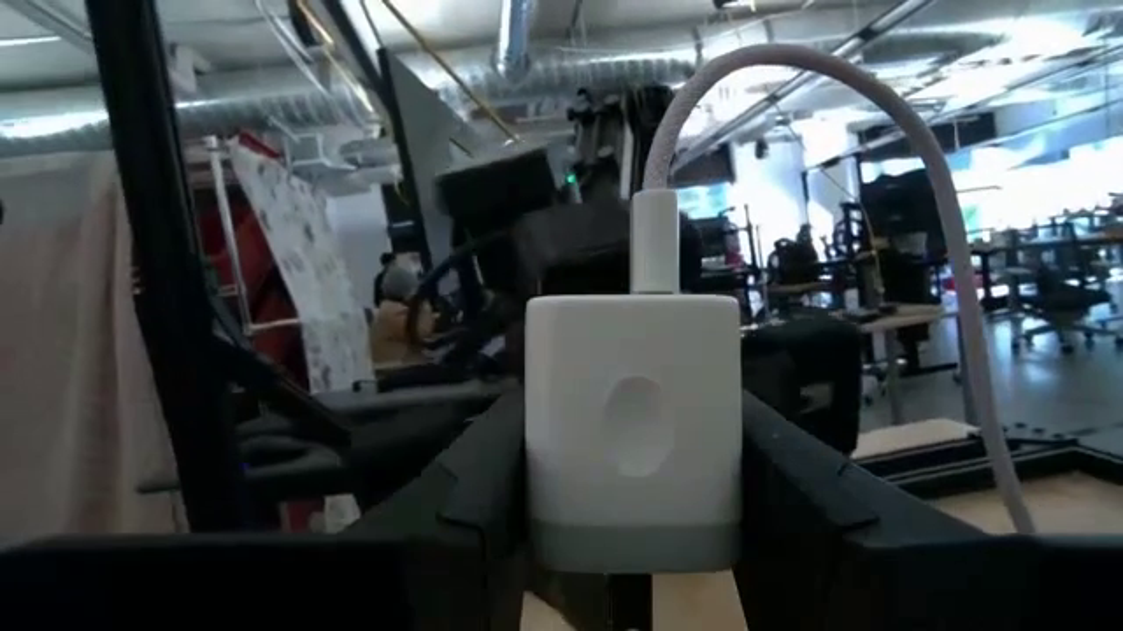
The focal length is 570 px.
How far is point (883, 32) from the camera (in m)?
3.99
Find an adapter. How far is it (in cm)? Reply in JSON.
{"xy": [634, 430], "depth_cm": 8.3}
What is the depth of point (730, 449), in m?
0.08
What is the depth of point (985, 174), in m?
4.55
